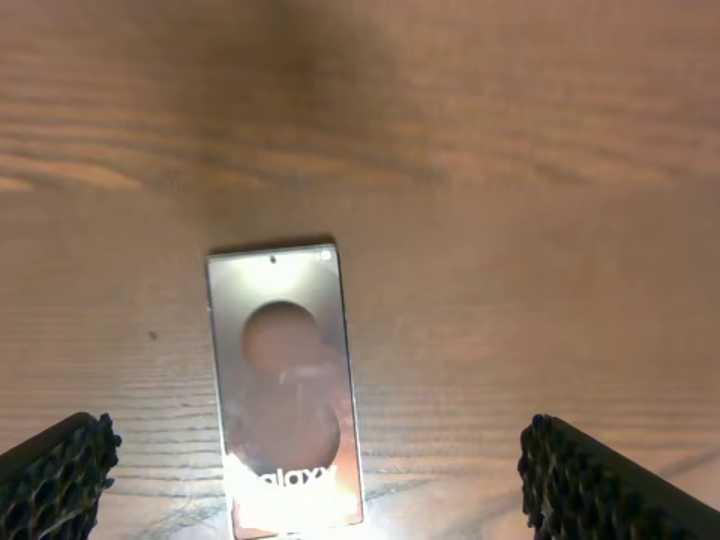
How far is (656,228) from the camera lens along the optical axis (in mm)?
335

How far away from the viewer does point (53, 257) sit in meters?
0.259

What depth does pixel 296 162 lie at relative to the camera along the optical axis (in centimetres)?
28.8

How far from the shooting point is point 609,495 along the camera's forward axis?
0.246 feet

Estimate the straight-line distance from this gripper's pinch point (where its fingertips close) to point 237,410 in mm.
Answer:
191

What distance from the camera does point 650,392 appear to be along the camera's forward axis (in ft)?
1.085

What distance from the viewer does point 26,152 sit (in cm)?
25.8

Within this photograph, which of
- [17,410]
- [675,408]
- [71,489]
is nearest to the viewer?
[71,489]

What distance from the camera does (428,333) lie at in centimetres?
30.2

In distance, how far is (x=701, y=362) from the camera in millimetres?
339

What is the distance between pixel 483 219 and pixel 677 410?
7.12 inches

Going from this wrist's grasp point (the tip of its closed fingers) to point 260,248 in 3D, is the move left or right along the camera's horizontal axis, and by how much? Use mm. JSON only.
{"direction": "left", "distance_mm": 50}

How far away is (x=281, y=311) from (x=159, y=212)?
0.090 m

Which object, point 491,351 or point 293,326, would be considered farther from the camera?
point 491,351

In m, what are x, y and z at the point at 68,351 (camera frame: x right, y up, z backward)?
(-0.164, -0.046, -0.259)

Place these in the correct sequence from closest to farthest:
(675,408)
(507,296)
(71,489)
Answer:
1. (71,489)
2. (507,296)
3. (675,408)

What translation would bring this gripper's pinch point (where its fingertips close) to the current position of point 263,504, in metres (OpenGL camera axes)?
(-0.046, -0.099, -0.176)

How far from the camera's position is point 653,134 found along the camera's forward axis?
0.336 meters

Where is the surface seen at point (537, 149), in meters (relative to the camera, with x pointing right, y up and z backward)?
(0.112, 0.077, -0.319)

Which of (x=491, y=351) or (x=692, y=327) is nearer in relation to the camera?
(x=491, y=351)

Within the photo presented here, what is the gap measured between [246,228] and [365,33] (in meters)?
0.140

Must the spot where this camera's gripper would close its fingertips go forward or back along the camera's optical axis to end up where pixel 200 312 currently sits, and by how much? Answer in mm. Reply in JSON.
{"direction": "forward", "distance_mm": 180}

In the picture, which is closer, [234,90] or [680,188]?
[234,90]

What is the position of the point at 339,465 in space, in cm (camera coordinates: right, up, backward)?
(-1.2, -11.2, -27.9)

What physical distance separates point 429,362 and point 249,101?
0.624ft

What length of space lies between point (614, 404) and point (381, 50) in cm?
26.8

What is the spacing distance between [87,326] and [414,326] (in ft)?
0.623
